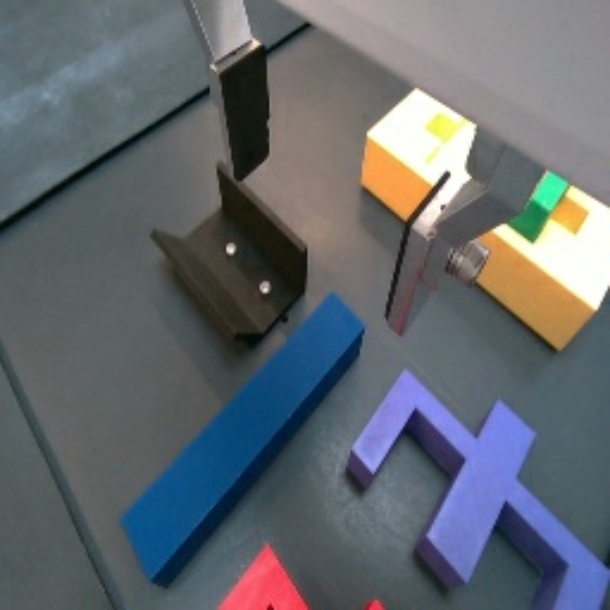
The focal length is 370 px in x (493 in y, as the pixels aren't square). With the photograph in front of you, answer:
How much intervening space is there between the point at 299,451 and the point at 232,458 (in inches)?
2.39

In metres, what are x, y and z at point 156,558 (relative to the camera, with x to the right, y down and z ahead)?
(-0.088, 0.118, 0.228)

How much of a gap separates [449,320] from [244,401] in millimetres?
199

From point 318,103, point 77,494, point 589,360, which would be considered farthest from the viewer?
point 318,103

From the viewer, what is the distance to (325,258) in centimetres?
37.6

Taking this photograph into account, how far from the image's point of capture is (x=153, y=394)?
1.026 feet

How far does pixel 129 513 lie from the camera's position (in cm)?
23.9

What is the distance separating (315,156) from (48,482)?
354 millimetres

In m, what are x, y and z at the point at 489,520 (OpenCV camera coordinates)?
(0.126, 0.107, 0.243)

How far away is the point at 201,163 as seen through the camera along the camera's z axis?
0.438m

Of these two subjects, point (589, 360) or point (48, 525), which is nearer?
point (48, 525)

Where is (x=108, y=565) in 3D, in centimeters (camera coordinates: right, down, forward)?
(-13.3, 13.8, 25.8)

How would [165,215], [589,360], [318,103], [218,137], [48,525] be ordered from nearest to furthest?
1. [48,525]
2. [589,360]
3. [165,215]
4. [218,137]
5. [318,103]

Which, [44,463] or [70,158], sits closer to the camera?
[44,463]

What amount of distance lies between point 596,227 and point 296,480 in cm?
30.5

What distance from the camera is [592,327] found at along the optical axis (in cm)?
34.2

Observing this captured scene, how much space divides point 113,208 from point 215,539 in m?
0.288

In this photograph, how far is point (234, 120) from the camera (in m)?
0.161

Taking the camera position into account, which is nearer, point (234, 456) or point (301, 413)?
point (234, 456)

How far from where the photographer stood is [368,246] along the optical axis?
383mm

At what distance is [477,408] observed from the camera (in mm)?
308

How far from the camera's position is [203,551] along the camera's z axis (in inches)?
10.32

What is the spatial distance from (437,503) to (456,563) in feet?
0.145
